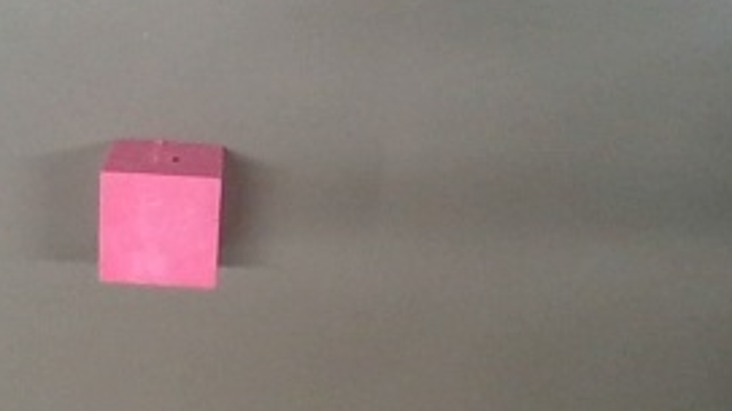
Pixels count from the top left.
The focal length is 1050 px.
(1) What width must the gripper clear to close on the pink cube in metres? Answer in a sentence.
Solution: The true width of the pink cube is 0.062 metres.
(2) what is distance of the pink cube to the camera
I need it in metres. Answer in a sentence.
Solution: The pink cube appears at a camera distance of 0.522 metres.
